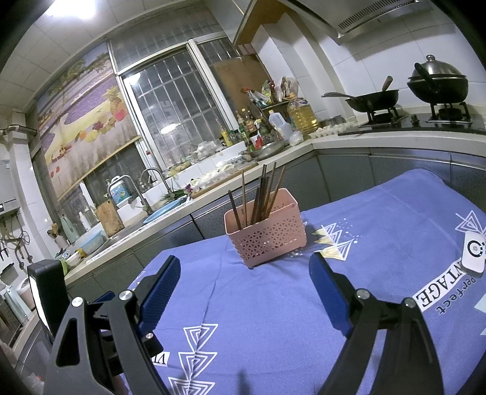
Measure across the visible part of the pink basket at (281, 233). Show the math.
Real size ~ 15.7 cm
Edges: (232, 242), (300, 214)
Apparent size = sqrt((300 - 232)**2 + (242 - 214)**2) = 74 px
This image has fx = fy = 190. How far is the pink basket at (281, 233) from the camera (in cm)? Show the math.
Distance = focal length * real size / apparent size = 190 * 15.7 / 74 = 40.3 cm
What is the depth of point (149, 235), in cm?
84.0
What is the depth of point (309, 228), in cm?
46.4
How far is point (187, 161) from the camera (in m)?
1.38
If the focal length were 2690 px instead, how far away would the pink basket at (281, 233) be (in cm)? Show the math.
Distance = focal length * real size / apparent size = 2690 * 15.7 / 74 = 570.7 cm
